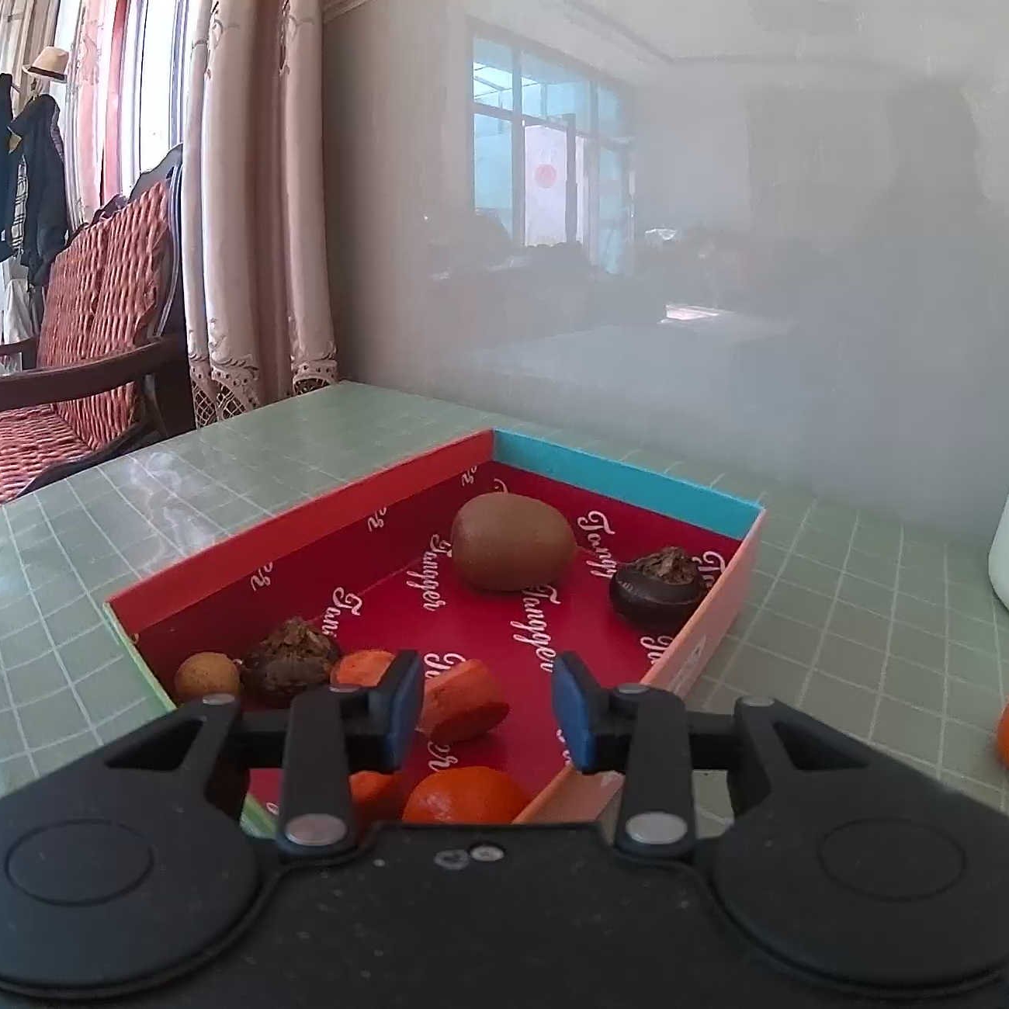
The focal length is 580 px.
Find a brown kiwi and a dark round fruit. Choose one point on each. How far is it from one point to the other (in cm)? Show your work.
Brown kiwi: at (514, 542), depth ≈ 26.8 cm
Dark round fruit: at (659, 587), depth ≈ 24.8 cm
Gap in the image plane ≈ 6.7 cm
Depth gap = 26.8 − 24.8 = 2.0 cm
Total distance = √(gap in the image plane² + depth gap²) = √(6.7² + 2.0²) = 7.0 cm
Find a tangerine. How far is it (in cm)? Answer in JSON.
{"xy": [465, 796], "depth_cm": 14.2}
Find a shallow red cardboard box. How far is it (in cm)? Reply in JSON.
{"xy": [494, 622], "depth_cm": 26.7}
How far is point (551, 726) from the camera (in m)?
0.21
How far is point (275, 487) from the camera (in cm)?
40.1
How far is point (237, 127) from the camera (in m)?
0.52
